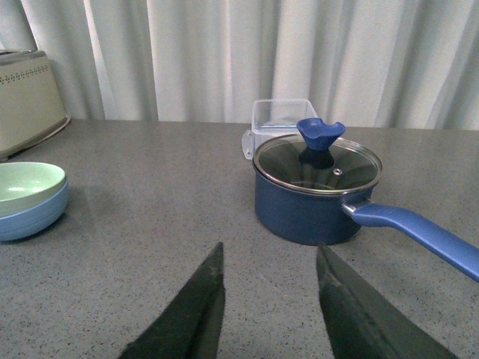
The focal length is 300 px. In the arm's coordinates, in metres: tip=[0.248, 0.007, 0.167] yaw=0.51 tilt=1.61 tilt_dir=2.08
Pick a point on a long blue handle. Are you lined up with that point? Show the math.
Long blue handle: at (419, 230)
Spot straight below the gripper: below the picture
Offset right in the picture ≈ 0.148 m
Offset up in the picture ≈ 0.135 m
Picture right, in the arm's axes = (cos(yaw), sin(yaw)) = (cos(0.51), sin(0.51)) = (0.873, 0.488)
Picture up, in the arm's axes = (-sin(yaw), cos(yaw)) = (-0.488, 0.873)
Move = offset right · picture right + offset up · picture up = 0.148 · (0.873, 0.488) + 0.135 · (-0.488, 0.873) = (0.063, 0.190) m
Goal = tip + move = (0.248, 0.007) + (0.063, 0.190) = (0.311, 0.197) m
Length of the move = √(0.063² + 0.190²) = 0.200 m
Lined up (within 0.02 m)? 0.200 ≥ 0.02, so no
